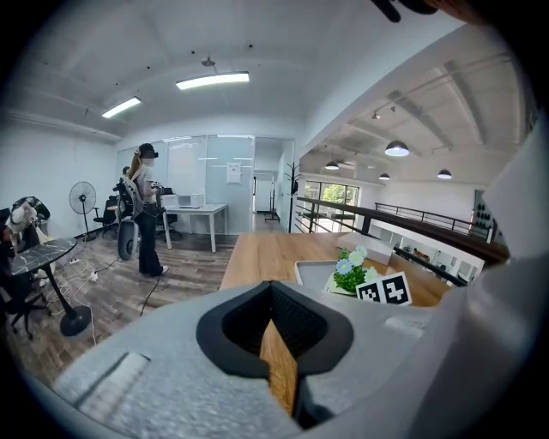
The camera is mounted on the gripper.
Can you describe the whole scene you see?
I see a bright room with white walls and a wood-look floor, where a person in a dark cap stands near a white desk. Close to me is a wooden surface with a tray, a small bunch of flowers and some black-and-white markers. On the right, a railing overlooks another open area with hanging lamps.

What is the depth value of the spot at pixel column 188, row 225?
around 303 cm

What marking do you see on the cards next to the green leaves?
They have white blocky shapes on black squares with white borders.

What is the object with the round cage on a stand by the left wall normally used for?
Moving air to cool people

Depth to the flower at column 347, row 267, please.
around 29 cm

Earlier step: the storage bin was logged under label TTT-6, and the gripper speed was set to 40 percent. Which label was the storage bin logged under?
The storage bin was logged under label TTT-6.

